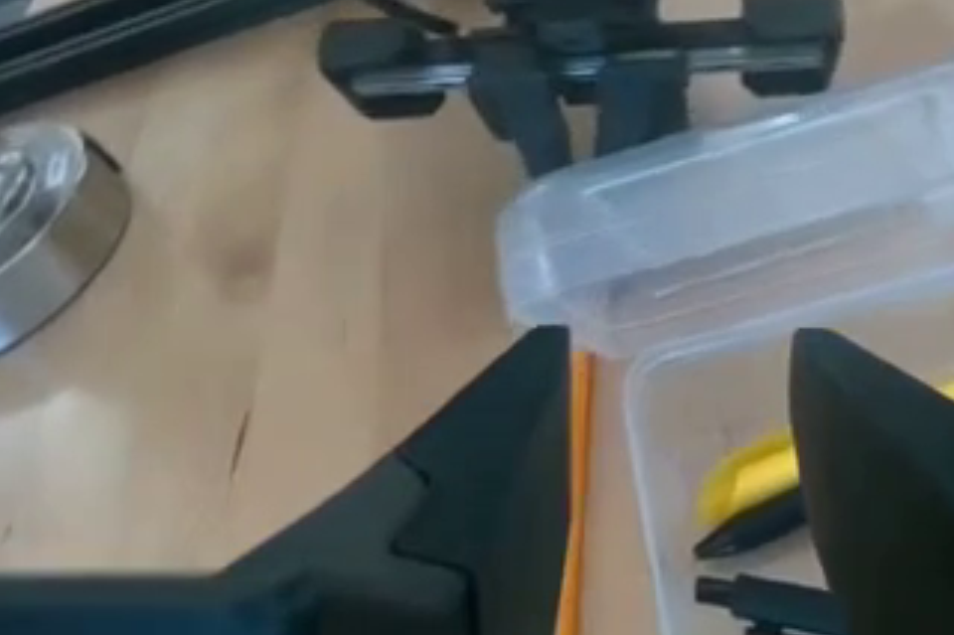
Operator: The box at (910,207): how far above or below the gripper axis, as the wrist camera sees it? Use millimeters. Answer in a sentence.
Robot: Relative to where the jaws point in the wrist view, the box is 7 mm up.
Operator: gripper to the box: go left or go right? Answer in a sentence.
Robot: Relative to the gripper, the box is on the right.
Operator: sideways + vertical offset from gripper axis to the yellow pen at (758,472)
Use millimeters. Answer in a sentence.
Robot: To center the yellow pen at (758,472) on the tool axis, the gripper moves 30 mm to the right and 100 mm down.
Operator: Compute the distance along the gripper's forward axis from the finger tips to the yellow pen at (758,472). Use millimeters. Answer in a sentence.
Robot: Ignoring sideways offset, the yellow pen at (758,472) is ahead of the fingertips along the gripper's axis by 126 mm.
